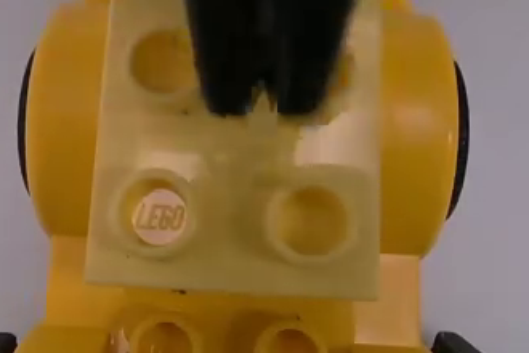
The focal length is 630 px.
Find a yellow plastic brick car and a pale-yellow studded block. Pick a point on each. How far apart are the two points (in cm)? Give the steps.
Yellow plastic brick car: at (68, 130), depth ≈ 7.9 cm
Pale-yellow studded block: at (233, 220), depth ≈ 6.8 cm
Gap across the image ≈ 2.3 cm
Depth gap = 7.9 - 6.8 = 1.1 cm
Distance = √(gap across the image² + depth gap²) = √(2.3² + 1.1²) = 2.5 cm
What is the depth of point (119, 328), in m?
0.082
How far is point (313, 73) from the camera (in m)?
0.051
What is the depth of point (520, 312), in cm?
10.2
